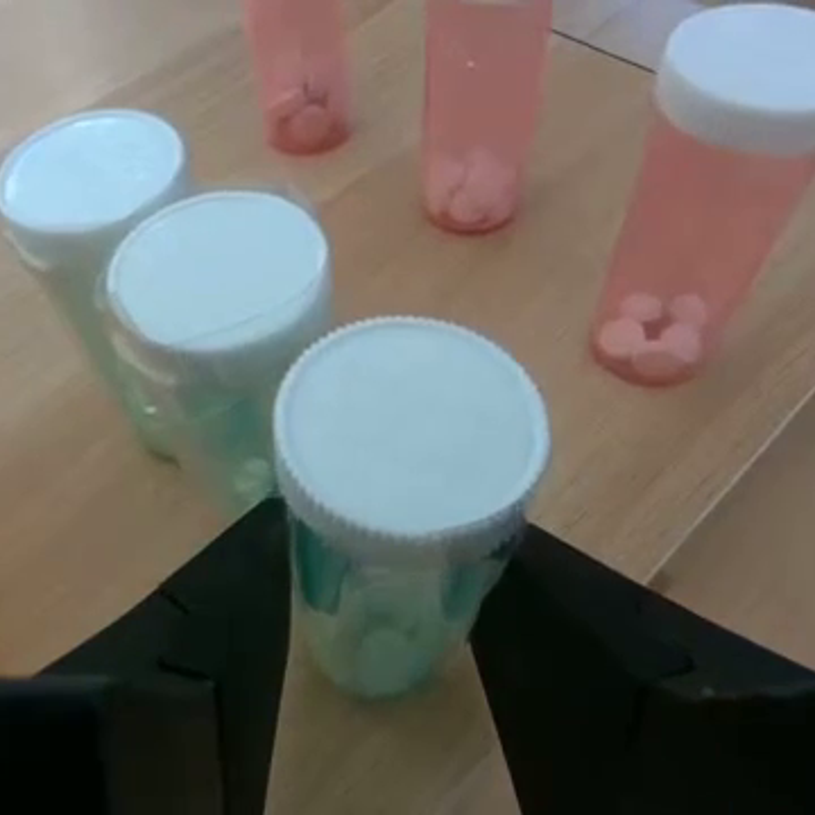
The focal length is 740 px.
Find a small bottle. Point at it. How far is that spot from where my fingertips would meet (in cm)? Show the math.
Where the fingertips would meet: at (373, 542), depth: about 11.0 cm
Small bottle: at (220, 284), depth: about 8.2 cm
Ahead = object depth - fingertip depth = 8.2 - 11.0 = -2.8 cm
Right of the fingertips: about -2.0 cm
Down from the fingertips: about -3.4 cm
Straight-line distance = sqrt(ahead^2 + right^2 + down^2) = sqrt((-2.8)^2 + (-2.0)^2 + (-3.4)^2) = 4.8 cm
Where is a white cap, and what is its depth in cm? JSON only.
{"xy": [768, 75], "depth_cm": 9.6}
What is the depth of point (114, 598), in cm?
12.8
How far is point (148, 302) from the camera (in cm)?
8.1
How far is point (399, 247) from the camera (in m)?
0.17
